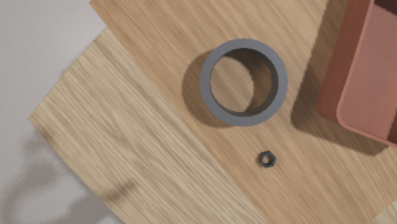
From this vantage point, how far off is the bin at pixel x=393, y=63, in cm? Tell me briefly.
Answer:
The bin at pixel x=393, y=63 sits about 37.5 cm away.
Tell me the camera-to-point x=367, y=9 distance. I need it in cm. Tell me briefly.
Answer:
It's 30.1 cm away.
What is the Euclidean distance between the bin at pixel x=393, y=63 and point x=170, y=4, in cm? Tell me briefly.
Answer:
~30.2 cm
